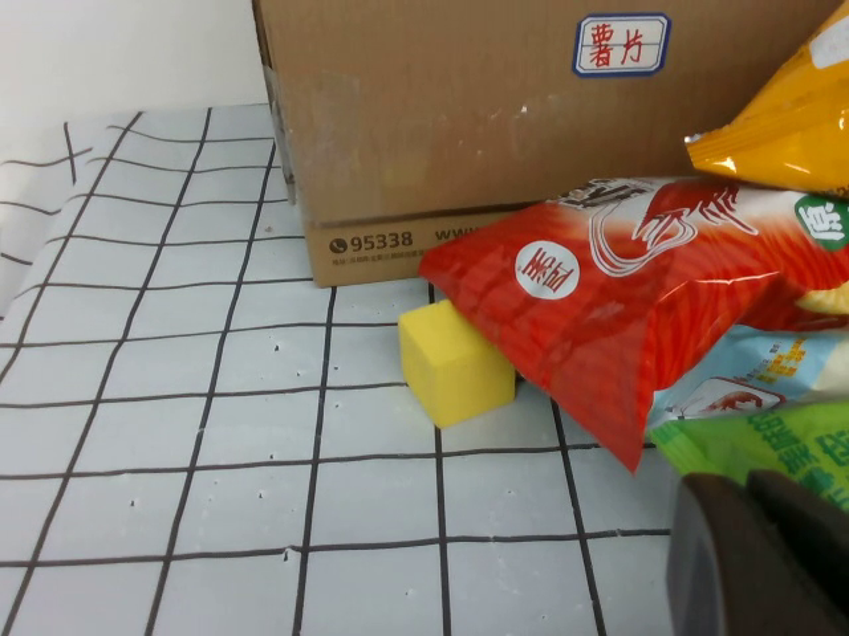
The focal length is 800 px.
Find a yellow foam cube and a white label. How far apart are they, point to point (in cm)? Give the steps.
Yellow foam cube: pixel (460, 378), depth ≈ 29.4 cm
White label: pixel (547, 265), depth ≈ 27.3 cm
Gap in the image plane ≈ 4.9 cm
Depth gap = 29.4 - 27.3 = 2.1 cm
Total distance = √(gap in the image plane² + depth gap²) = √(4.9² + 2.1²) = 5.3 cm
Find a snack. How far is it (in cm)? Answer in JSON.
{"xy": [612, 288], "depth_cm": 24.4}
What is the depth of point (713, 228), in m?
0.242
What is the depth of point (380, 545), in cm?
26.8
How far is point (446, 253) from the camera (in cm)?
32.5
